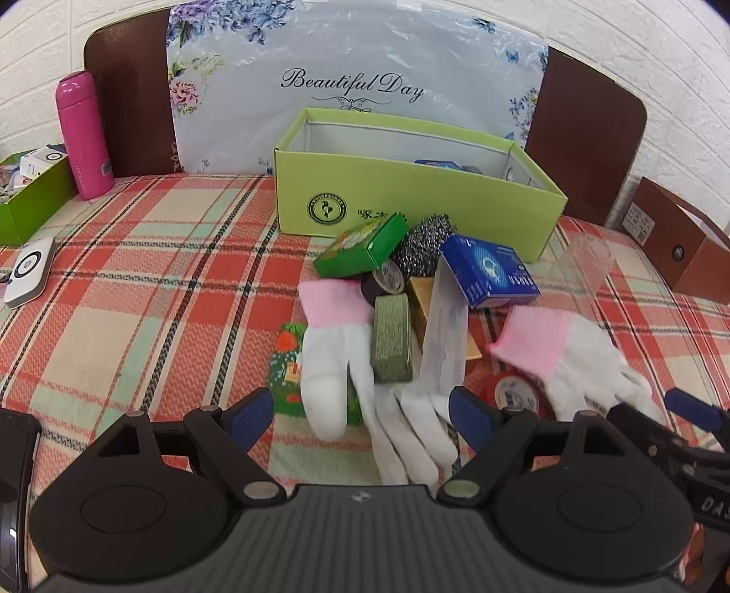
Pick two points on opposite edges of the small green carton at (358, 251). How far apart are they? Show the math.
True span: about 8.1 cm
Edge pixels: (316, 270), (407, 230)
Span in the image = sqrt((407 - 316)^2 + (270 - 230)^2) = 99 px
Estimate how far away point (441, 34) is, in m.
0.29
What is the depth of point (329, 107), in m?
0.36
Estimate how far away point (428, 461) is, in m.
0.17
